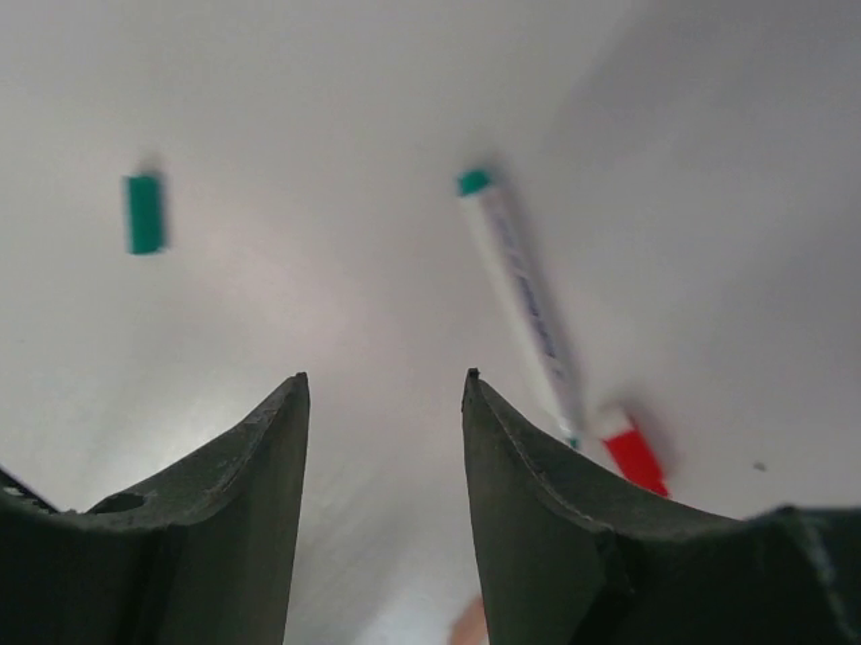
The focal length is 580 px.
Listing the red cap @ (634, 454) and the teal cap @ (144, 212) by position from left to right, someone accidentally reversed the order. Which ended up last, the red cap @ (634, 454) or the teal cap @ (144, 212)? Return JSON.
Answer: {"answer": "the teal cap"}
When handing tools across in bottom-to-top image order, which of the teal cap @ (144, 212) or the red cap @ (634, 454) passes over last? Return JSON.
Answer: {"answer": "the teal cap"}
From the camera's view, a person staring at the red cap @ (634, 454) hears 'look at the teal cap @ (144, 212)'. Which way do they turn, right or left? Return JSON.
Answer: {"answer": "left"}
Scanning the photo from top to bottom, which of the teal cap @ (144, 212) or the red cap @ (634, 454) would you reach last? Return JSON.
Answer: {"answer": "the red cap"}
